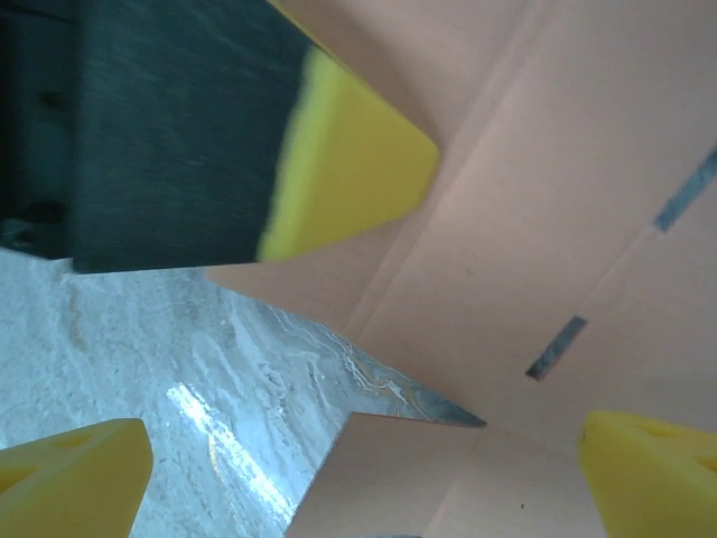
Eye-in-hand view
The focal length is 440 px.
1. which is deeper the spot at pixel <338, 102> or the spot at pixel <285, 396>
the spot at pixel <285, 396>
2. which is deeper the spot at pixel <82, 344> or the spot at pixel <120, 225>
the spot at pixel <82, 344>
3. which is deeper the spot at pixel <234, 160> or the spot at pixel <477, 225>
the spot at pixel <477, 225>
4. Can you tell how far the spot at pixel <618, 471> is from the camera? Report lengths in millimeters.
It's about 82 millimetres away.
5. The spot at pixel <82, 344> and the spot at pixel <477, 225>: distance? Report lengths in millimeters.
206 millimetres
6. If you stretched a string from the spot at pixel <285, 396> straight to the spot at pixel <234, 160>, how long would it be? Report lengths in millimeters.
Looks like 144 millimetres.
